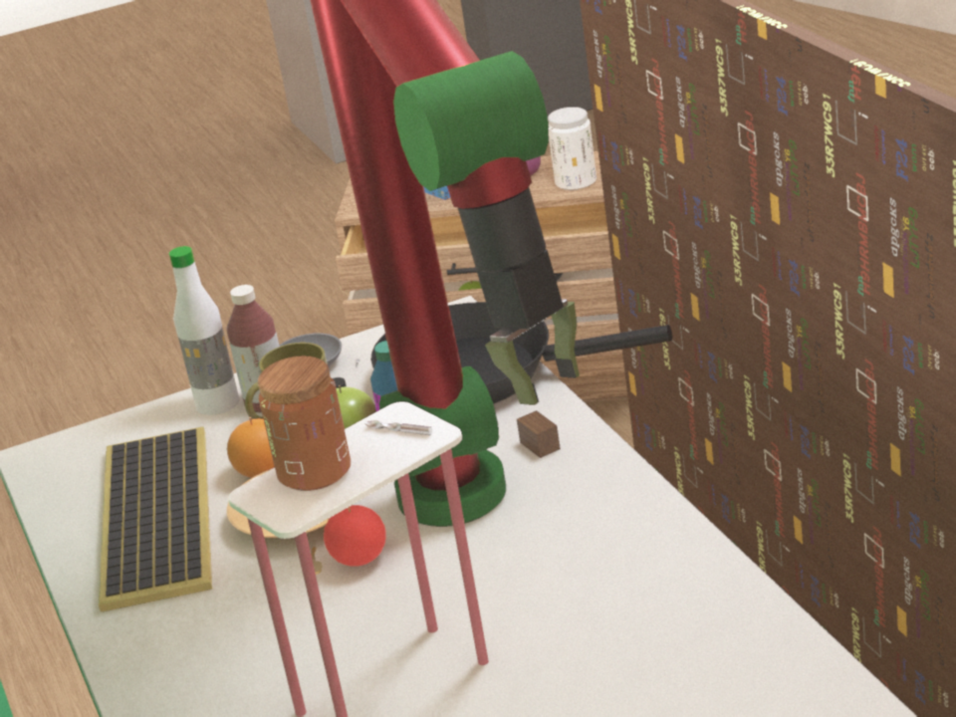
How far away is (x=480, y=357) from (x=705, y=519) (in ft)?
1.666

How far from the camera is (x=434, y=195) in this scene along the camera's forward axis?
143.89 inches

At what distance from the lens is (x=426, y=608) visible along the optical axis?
6.552 feet

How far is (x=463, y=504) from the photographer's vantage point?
2.169 meters

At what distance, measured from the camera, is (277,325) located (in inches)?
168.34

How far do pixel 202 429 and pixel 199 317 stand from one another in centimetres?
14.7

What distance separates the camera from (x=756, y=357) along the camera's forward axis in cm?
242.0

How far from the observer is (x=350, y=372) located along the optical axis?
2543mm

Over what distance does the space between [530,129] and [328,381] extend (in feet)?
0.991

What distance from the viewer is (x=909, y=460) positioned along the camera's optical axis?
212.9 centimetres

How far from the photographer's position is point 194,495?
2.294m

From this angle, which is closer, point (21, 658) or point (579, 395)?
point (21, 658)

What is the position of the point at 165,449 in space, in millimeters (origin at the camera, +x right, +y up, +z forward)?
(-402, -117, 2401)

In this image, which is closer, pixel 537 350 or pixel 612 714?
pixel 612 714

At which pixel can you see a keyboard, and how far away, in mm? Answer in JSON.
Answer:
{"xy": [155, 520], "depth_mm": 2257}

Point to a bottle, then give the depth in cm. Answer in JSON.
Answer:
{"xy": [249, 339], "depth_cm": 242.8}

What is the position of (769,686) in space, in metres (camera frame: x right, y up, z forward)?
(0.291, -0.327, 1.858)

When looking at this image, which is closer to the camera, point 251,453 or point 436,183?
point 436,183

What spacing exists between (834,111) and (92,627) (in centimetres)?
101.1
